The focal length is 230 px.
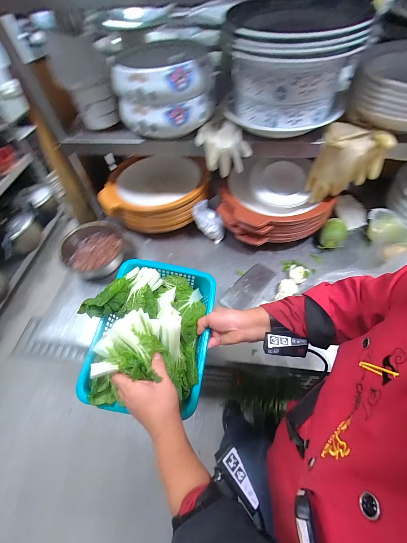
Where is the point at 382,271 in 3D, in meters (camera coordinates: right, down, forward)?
(0.466, 0.000, 0.603)

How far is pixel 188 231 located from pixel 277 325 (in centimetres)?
53.7

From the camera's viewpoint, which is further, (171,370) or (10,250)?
(10,250)

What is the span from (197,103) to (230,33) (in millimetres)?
146

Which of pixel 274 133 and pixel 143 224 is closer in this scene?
pixel 274 133

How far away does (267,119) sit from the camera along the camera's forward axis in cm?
58.1

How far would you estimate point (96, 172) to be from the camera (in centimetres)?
106.0

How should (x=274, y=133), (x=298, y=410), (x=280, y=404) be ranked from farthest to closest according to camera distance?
(x=280, y=404) → (x=274, y=133) → (x=298, y=410)

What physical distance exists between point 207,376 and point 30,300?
1.43 metres

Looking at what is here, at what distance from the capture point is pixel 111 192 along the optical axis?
30.60 inches

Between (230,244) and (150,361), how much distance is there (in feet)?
1.84

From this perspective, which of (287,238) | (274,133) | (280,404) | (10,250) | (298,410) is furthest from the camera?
(10,250)

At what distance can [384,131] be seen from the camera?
573 mm

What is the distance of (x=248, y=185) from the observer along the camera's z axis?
0.84m

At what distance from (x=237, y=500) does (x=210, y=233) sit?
27.50 inches

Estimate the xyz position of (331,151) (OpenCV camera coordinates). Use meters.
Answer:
(0.346, -0.326, 0.630)

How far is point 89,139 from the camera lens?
69.6cm

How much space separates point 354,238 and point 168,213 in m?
0.66

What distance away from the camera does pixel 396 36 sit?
1.899 feet

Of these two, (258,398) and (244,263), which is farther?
(258,398)

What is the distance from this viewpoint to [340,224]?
31.03 inches

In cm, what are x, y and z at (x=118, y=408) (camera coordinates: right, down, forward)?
(-14.7, 23.7, 40.0)

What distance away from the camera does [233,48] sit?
0.50 metres
